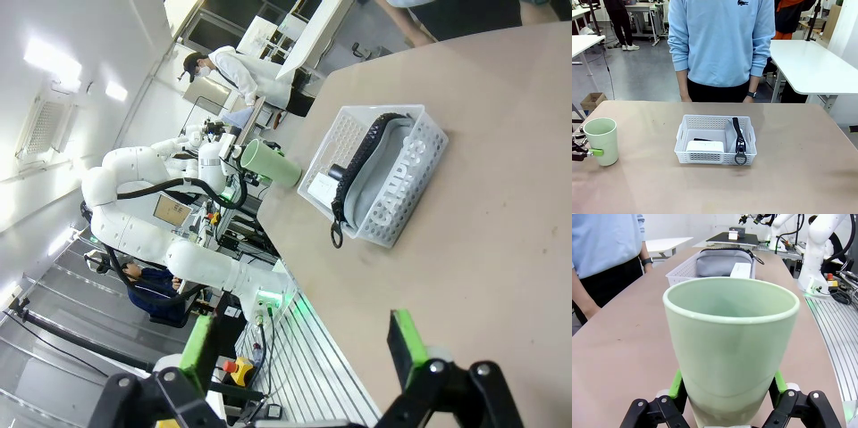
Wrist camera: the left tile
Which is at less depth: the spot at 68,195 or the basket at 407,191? The basket at 407,191.
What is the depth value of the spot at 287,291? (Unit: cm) It's 98.6 centimetres away.
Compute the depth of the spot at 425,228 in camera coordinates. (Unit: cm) 42.0 centimetres, roughly.
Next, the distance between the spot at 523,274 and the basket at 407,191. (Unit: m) Around 0.216 metres.
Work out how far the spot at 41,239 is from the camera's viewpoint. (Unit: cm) Maybe 318.6 centimetres.
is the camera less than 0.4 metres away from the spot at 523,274 Yes.
